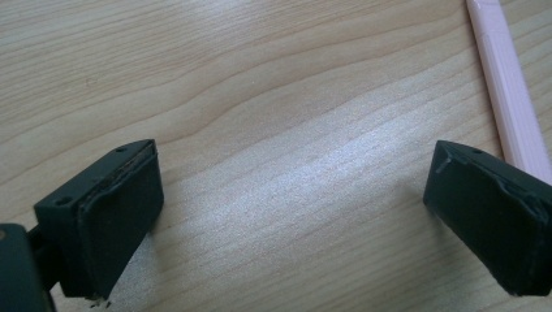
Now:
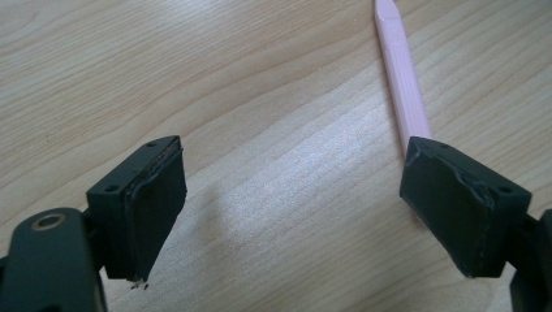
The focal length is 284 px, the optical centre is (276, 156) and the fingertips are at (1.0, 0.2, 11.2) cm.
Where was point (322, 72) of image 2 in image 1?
[405, 53]
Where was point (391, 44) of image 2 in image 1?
[489, 30]
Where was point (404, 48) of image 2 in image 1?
[505, 36]
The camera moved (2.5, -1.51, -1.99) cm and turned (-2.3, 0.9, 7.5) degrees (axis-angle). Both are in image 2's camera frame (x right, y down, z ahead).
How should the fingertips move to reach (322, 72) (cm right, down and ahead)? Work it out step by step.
Match in image 1: (405, 53)
Lens distortion: small
Without the rotation = (405, 53) rotated by (2.3, -0.9, -7.5) degrees = (386, 25)
Shift in x = 386 - 322 = 64 px
Pixels from centre = 386 - 276 = 110 px
Depth = (focal length · move right - pixels from centre · move ahead) / shift = (284 · 2.5 - 110 · (-1.99)) / 64 = (710 - (-218.9)) / 64 = 928.9 / 64 = 14.5 cm
Right of the camera = (x - centre x) · depth / focal length = (322 - 276) · 14.5 / 284 = 2.3 cm
Down from the camera = (y - centre y) · depth / focal length = (72 - 156) · 14.5 / 284 = -4.3 cm
Offset = (right, down, depth) - fingertips = (2.3, -4.3, 14.5) - (1.0, 0.2, 11.2) = (1.3, -4.5, 3.3) cm
Is that point where the fingertips would close? no
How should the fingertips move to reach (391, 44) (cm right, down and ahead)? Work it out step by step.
Match in image 1: (489, 30)
Lens distortion: small
Without the rotation = (489, 30) rotated by (2.3, -0.9, -7.5) degrees = (467, -9)
Shift in x = 467 - 391 = 76 px
Pixels from centre = 467 - 276 = 191 px
Depth = (focal length · move right - pixels from centre · move ahead) / shift = (284 · 2.5 - 191 · (-1.99)) / 76 = (710 - (-380.09)) / 76 = 1090.09 / 76 = 14.3 cm
Right of the camera = (x - centre x) · depth / focal length = (391 - 276) · 14.3 / 284 = 5.8 cm
Down from the camera = (y - centre y) · depth / focal length = (44 - 156) · 14.3 / 284 = -5.6 cm
Offset = (right, down, depth) - fingertips = (5.8, -5.6, 14.3) - (1.0, 0.2, 11.2) = (4.8, -5.8, 3.1) cm
Is that point where the fingertips would close? no
